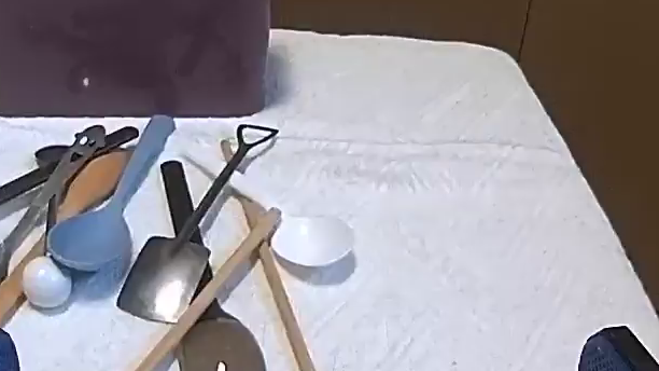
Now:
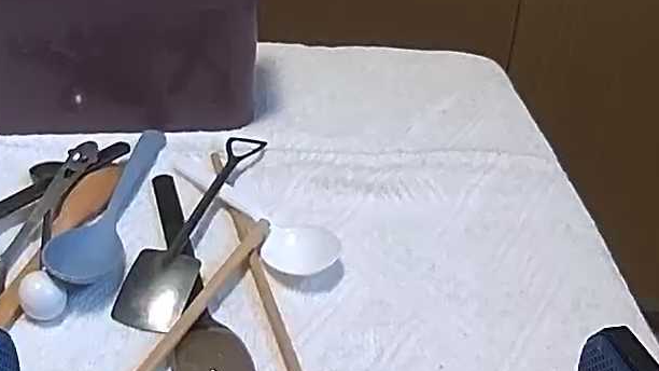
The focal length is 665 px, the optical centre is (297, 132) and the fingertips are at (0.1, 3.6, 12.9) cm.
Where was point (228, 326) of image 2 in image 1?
[238, 317]
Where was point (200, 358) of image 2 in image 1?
[208, 350]
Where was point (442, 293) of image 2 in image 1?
[455, 287]
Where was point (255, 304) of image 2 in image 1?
[265, 295]
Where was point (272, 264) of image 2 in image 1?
[283, 255]
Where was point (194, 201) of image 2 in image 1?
[203, 189]
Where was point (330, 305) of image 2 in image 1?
[341, 298]
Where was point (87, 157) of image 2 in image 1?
[95, 142]
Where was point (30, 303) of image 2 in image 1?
[34, 290]
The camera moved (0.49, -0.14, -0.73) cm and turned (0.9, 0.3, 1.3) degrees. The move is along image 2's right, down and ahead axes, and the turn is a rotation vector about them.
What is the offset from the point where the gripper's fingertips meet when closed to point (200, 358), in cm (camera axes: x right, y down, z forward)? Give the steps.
Same point in image 1: (208, 350)
Lens distortion: small
With the camera's turn undone = (208, 350) rotated by (-0.9, -0.3, -1.3) degrees = (209, 364)
Parallax in x = 209 - 200 = 9 px, too small to triangulate
Depth by eye ≈ 25.9 cm
Right of the camera ≈ -4.0 cm
Down from the camera ≈ 9.2 cm
From the fingertips = (right, down, depth) - fingertips = (-4.0, 9.2, 25.9) - (0.1, 3.6, 12.9) = (-4.1, 5.6, 13.0) cm
Between the fingers? no
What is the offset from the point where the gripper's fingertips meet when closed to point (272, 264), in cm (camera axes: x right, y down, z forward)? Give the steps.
Same point in image 1: (283, 255)
Lens distortion: small
With the camera's turn undone = (283, 255) rotated by (-0.9, -0.3, -1.3) degrees = (282, 266)
Parallax in x = 282 - 272 = 10 px
Pixels from centre = 282 - 297 = -15 px
Depth = (focal length * move right - pixels from centre * move ahead) / parallax = (665 * 0.49 - (-15) * (-0.73)) / 10 = (325.85 - 10.95) / 10 = 314.9 / 10 = 31.5 cm
Right of the camera = (x - centre x) * depth / focal length = (272 - 297) * 31.5 / 665 = -1.2 cm
Down from the camera = (y - centre y) * depth / focal length = (264 - 132) * 31.5 / 665 = 6.3 cm
From the fingertips = (right, down, depth) - fingertips = (-1.2, 6.3, 31.5) - (0.1, 3.6, 12.9) = (-1.3, 2.7, 18.6) cm
Between the fingers? no
